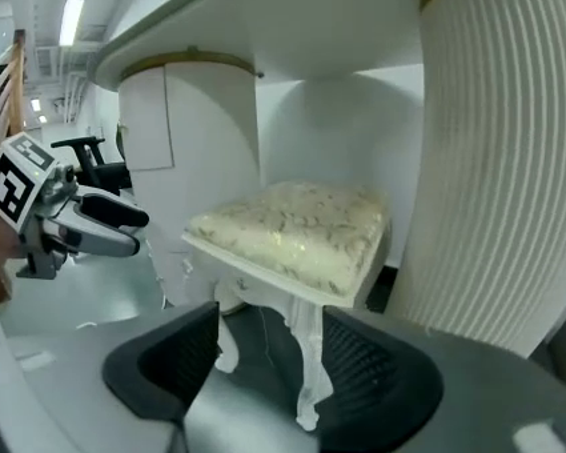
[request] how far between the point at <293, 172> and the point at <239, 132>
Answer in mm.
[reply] The point at <293, 172> and the point at <239, 132> sit about 388 millimetres from each other.
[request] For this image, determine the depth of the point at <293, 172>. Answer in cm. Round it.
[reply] Seen from the camera, the point at <293, 172> lies at a depth of 80 centimetres.
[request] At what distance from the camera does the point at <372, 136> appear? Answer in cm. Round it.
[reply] The point at <372, 136> lies at roughly 59 centimetres from the camera.
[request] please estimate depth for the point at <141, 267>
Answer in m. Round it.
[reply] In camera coordinates, the point at <141, 267> has a depth of 0.84 metres.
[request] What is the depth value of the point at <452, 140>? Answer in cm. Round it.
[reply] Along the camera's viewing axis, the point at <452, 140> is 19 centimetres out.
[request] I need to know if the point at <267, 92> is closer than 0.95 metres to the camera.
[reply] yes
